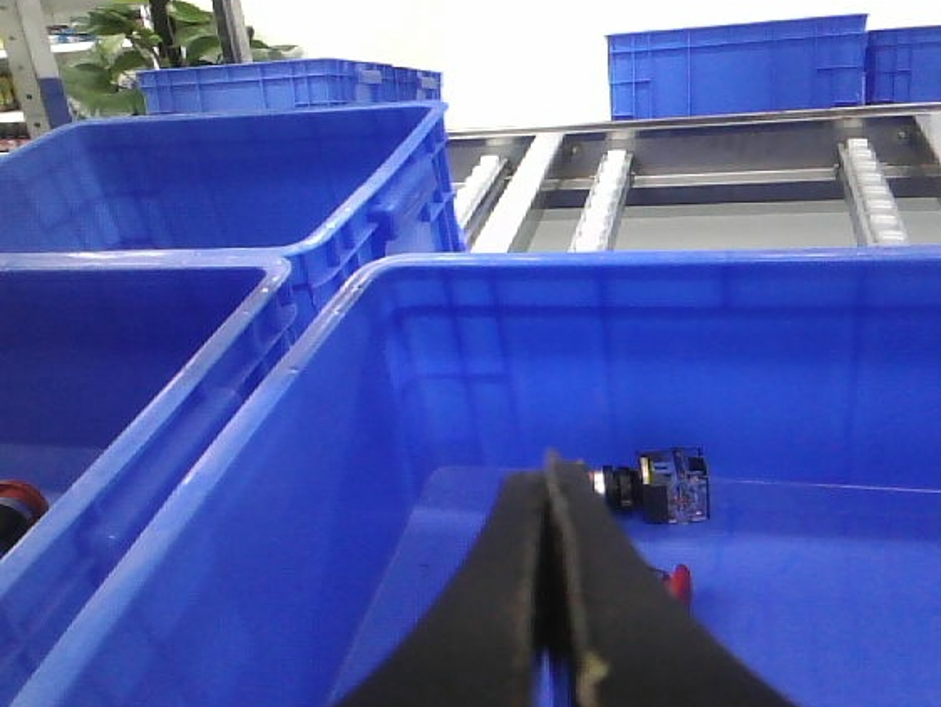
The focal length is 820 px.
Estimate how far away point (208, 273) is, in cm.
52.3
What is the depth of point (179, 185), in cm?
88.5
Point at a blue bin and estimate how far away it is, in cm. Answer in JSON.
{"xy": [873, 397], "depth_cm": 47.2}
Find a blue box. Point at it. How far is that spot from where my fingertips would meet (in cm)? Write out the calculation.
Where the fingertips would meet: pixel (552, 530), depth ≈ 11.7 cm
Blue box: pixel (797, 62), depth ≈ 139.2 cm
Forward = object depth − fingertip depth = 139.2 − 11.7 = 127.5 cm
Right of the fingertips ≈ 44.5 cm
Down from the fingertips ≈ -43.7 cm
Distance = √(forward² + right² + down²) = √(127.5² + 44.5² + (-43.7)²) = 141.9 cm
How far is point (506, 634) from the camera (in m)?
0.07
